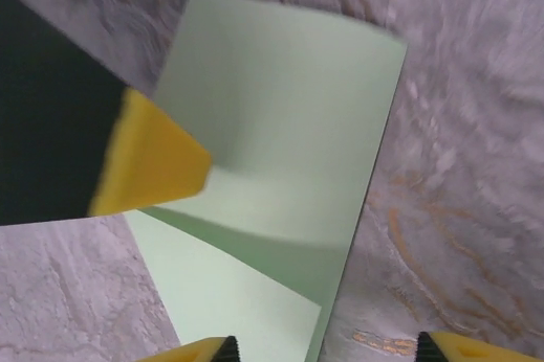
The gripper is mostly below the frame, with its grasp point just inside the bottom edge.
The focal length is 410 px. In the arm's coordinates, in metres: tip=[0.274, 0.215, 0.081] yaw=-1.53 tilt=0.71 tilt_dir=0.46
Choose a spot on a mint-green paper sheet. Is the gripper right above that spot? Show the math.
Mint-green paper sheet: at (283, 89)
Spot straight below the gripper: (384, 325)
Gap right in the image ≈ -0.039 m
Gap up in the image ≈ 0.100 m
Image right, in the arm's axes = (cos(yaw), sin(yaw)) = (cos(-1.53), sin(-1.53)) = (0.041, -0.999)
Image up, in the arm's axes = (-sin(yaw), cos(yaw)) = (0.999, 0.041)
Move = gap right × image right + gap up × image up = -0.039 × (0.041, -0.999) + 0.100 × (0.999, 0.041) = (0.098, 0.043) m
New position = tip + move = (0.274, 0.215) + (0.098, 0.043) = (0.372, 0.258) m
Distance to move = √(0.098² + 0.043²) = 0.107 m
Lined up (within 0.02 m)? 0.107 ≥ 0.02, so no
